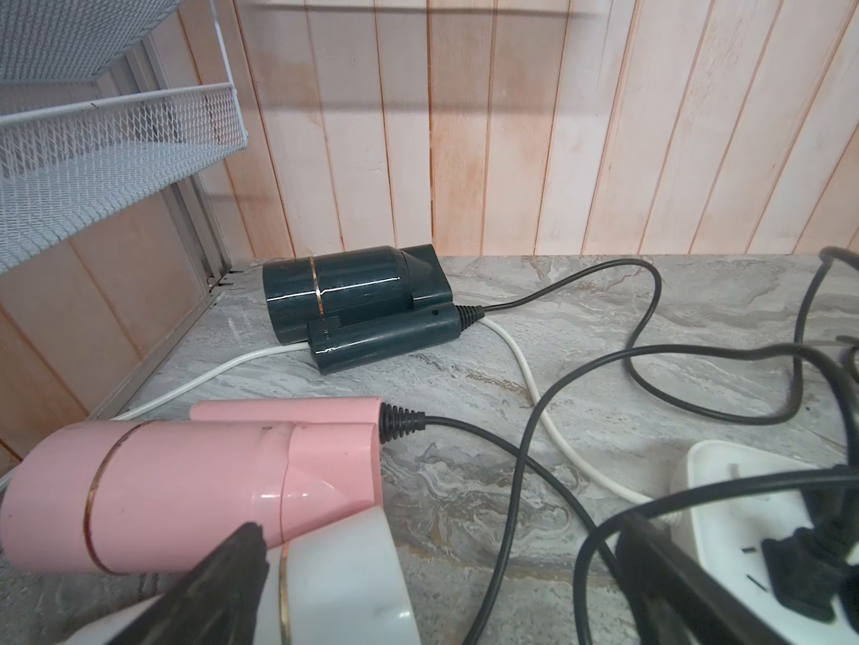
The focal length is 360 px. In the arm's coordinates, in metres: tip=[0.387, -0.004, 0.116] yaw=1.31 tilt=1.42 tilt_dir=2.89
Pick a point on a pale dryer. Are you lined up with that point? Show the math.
Pale dryer: pixel (337, 587)
Spot straight below the gripper: below the picture
Error right in the picture ≈ -0.036 m
Error up in the picture ≈ 0.003 m
Picture right, in the arm's axes = (cos(yaw), sin(yaw)) = (cos(1.31), sin(1.31)) = (0.258, 0.966)
Picture up, in the arm's axes = (-sin(yaw), cos(yaw)) = (-0.966, 0.258)
Move = error right × picture right + error up × picture up = -0.036 × (0.258, 0.966) + 0.003 × (-0.966, 0.258) = (-0.012, -0.034) m
Goal = tip + move = (0.387, -0.004) + (-0.012, -0.034) = (0.375, -0.038) m
Distance to move = √((-0.012)² + (-0.034)²) = 0.036 m
Lined up (within 0.02 m)? 0.036 ≥ 0.02, so no
